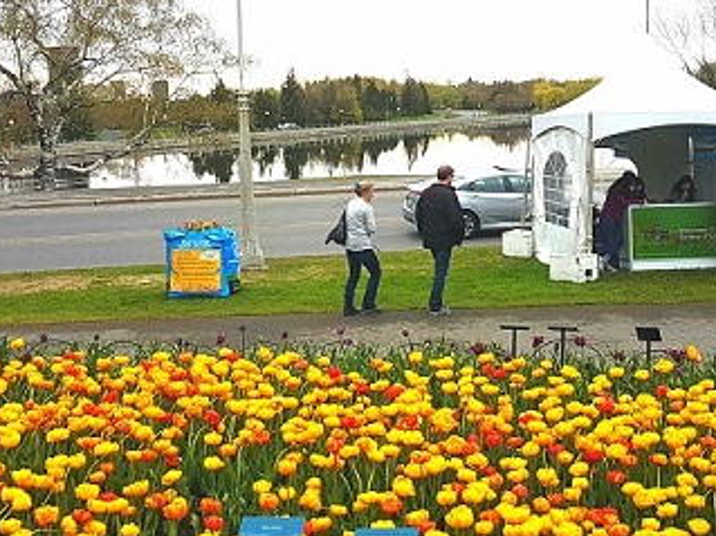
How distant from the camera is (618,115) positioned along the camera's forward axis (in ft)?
50.9

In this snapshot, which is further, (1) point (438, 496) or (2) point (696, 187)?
(2) point (696, 187)

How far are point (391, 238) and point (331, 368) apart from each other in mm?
16063

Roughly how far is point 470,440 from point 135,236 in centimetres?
2049

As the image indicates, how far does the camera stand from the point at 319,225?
25641 millimetres

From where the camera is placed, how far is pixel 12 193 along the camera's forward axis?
39120 mm

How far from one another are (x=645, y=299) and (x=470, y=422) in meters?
8.43

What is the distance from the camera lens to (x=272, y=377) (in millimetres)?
7169

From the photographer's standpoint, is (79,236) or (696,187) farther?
(79,236)

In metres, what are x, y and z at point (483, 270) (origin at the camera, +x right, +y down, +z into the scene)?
(2.03, 0.03, 16.95)

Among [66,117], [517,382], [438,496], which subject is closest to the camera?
[438,496]

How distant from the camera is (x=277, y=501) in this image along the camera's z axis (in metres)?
4.56

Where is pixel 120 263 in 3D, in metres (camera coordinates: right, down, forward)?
(-4.61, -0.11, 20.85)

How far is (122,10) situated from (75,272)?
2395 centimetres

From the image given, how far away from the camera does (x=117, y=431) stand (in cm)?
569

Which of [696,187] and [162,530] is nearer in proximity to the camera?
[162,530]

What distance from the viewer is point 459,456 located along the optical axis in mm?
5205

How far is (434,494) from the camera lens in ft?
16.4

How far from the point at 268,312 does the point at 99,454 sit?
8519 mm

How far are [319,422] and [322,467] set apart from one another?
45 centimetres

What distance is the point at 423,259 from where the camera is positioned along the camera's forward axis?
18514 millimetres

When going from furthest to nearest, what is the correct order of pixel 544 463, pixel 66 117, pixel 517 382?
pixel 66 117, pixel 517 382, pixel 544 463

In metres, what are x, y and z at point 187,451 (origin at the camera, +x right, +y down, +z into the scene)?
(-0.90, 0.97, 5.79)
